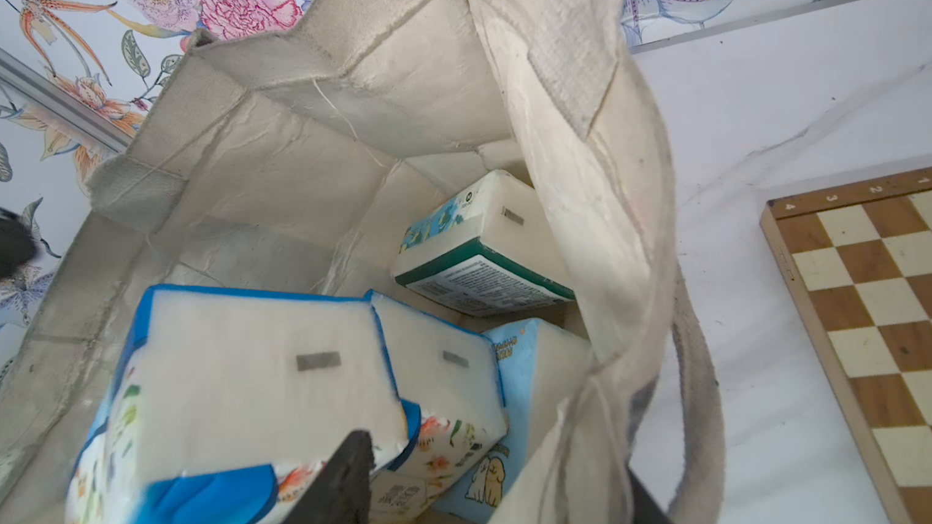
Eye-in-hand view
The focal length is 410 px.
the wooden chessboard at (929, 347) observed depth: 9.4 inches.
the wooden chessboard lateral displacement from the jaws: 10.3 inches right.
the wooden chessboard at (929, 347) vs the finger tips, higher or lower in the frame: Higher.
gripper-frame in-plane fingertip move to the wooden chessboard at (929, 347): 10.3 inches right; 3.1 inches down.
